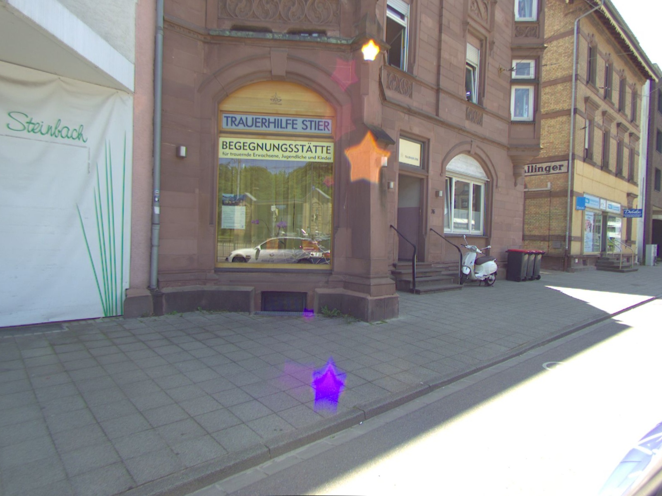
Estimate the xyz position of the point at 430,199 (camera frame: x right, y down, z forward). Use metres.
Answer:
(2.76, -1.29, 11.52)

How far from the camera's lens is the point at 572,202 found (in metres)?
19.9

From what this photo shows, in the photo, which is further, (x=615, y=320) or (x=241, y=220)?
(x=615, y=320)

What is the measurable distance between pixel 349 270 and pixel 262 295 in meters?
1.59

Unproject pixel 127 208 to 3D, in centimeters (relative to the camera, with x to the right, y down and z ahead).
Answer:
(-309, -57, 610)

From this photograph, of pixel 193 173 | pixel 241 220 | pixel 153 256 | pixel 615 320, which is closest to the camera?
pixel 153 256

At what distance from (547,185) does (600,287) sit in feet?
28.5

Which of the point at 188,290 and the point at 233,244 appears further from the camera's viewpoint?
the point at 233,244

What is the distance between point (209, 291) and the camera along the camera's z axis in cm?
679

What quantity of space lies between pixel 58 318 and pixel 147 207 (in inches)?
76.9

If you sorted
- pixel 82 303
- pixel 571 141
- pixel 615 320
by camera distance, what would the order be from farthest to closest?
pixel 571 141, pixel 615 320, pixel 82 303

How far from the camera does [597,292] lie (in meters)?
12.1

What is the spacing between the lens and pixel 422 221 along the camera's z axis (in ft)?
37.8

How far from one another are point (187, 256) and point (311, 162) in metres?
2.84

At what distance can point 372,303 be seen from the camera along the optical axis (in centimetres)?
669

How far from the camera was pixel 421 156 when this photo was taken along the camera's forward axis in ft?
37.4

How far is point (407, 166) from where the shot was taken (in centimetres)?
1078

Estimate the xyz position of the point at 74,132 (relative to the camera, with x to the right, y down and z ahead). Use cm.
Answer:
(-357, -155, 557)

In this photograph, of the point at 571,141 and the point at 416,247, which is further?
the point at 571,141

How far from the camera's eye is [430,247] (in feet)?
38.0

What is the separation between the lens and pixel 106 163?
231 inches

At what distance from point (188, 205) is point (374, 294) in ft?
11.2

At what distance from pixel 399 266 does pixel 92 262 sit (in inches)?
275
